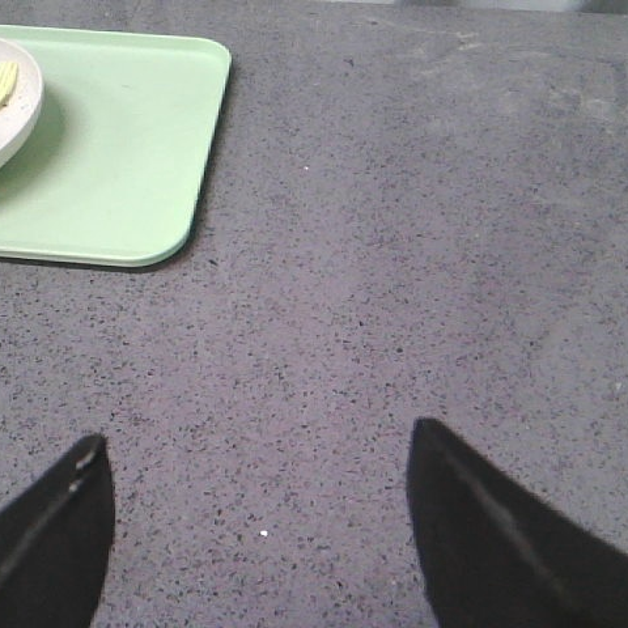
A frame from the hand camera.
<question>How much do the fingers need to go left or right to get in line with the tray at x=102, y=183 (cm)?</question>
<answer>Looks like 11.0 centimetres to the left.</answer>
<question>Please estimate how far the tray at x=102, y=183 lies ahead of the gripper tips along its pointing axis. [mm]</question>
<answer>I'd say 345 millimetres.</answer>
